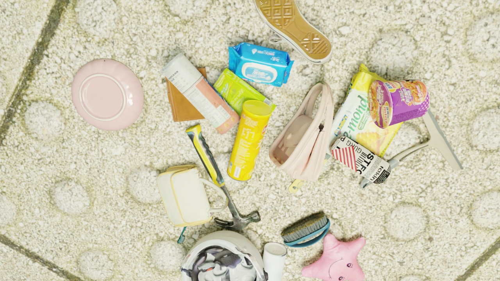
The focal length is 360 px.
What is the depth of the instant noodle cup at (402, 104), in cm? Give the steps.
Opposite edges: (368, 102), (429, 102)
Physical size parallel to the image plane ≈ 13.7 cm
Apparent size = 429 − 368 = 61 px
Distance = focal length × physical size ÷ apparent size = 360 × 13.7 ÷ 61 = 80.9 cm
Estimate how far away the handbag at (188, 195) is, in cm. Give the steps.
Opposite edges: (160, 195), (225, 195)
Physical size parallel to the image plane ≈ 17.5 cm
Apparent size = 225 − 160 = 65 px
Distance = focal length × physical size ÷ apparent size = 360 × 17.5 ÷ 65 = 96.9 cm
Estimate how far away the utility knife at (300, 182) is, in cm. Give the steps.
Opposite edges: (289, 192), (327, 153)
Physical size parallel to the image plane ≈ 14.9 cm
Apparent size = √((327 − 289)² + (192 − 153)²) = 54 px
Distance = focal length × physical size ÷ apparent size = 360 × 14.9 ÷ 54 = 99.3 cm
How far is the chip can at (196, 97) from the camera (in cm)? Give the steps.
Opposite edges: (170, 61), (231, 128)
Physical size parallel to the image plane ≈ 22.3 cm
Apparent size = √((231 − 170)² + (128 − 61)²) = 91 px
Distance = focal length × physical size ÷ apparent size = 360 × 22.3 ÷ 91 = 88.2 cm
